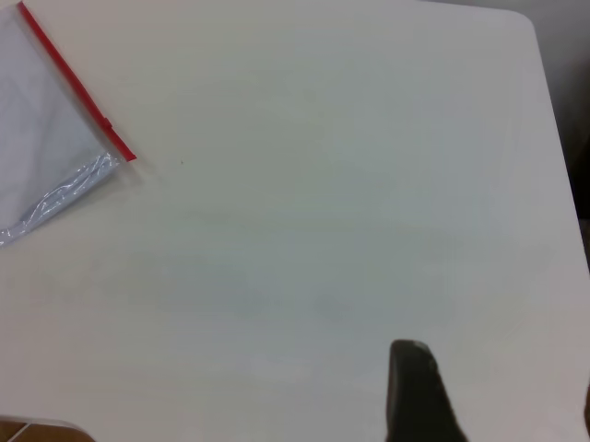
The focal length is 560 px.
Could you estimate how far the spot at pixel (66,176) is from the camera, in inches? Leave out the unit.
21.9
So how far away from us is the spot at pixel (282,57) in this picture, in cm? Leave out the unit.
65.9
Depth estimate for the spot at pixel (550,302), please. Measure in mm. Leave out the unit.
514
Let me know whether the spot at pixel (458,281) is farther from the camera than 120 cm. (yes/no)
No.
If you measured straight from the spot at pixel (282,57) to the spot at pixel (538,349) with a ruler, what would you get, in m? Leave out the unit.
0.414
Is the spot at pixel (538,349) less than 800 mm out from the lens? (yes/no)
Yes.
